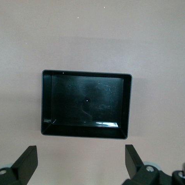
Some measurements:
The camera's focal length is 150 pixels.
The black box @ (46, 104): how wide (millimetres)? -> 327 millimetres, roughly.
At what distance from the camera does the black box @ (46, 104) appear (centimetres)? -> Depth: 58.6 centimetres.
